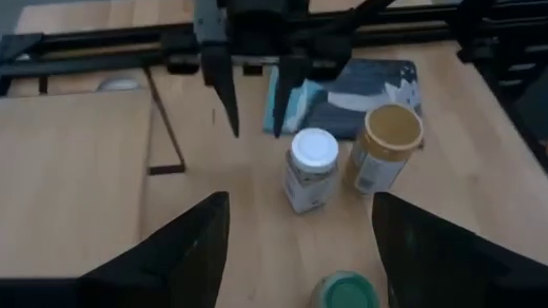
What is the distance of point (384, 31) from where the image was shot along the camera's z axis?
1.841 feet

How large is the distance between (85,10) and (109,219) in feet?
1.68

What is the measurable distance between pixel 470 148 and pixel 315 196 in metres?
0.24

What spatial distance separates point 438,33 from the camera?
56.5cm

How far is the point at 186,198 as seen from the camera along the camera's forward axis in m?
0.41

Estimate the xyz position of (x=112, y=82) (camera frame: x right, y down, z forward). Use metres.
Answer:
(-0.219, -0.096, 0.458)

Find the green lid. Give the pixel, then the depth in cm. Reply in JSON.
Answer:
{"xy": [345, 300], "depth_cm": 25.0}

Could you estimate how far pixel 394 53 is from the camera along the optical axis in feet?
1.82

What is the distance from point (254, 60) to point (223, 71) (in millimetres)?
35

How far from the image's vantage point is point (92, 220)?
0.24 metres

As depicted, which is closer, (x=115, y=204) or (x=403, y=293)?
(x=403, y=293)

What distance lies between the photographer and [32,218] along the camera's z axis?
23.6cm

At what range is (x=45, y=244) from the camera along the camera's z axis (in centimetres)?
22.7

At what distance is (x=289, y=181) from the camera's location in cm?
37.3

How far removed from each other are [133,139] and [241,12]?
13.8 centimetres

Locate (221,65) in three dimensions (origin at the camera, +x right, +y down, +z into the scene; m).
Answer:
(-0.048, -0.081, 0.314)

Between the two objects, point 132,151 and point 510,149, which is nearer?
point 132,151

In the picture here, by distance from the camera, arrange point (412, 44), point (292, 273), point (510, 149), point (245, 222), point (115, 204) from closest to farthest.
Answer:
point (115, 204) → point (292, 273) → point (245, 222) → point (510, 149) → point (412, 44)
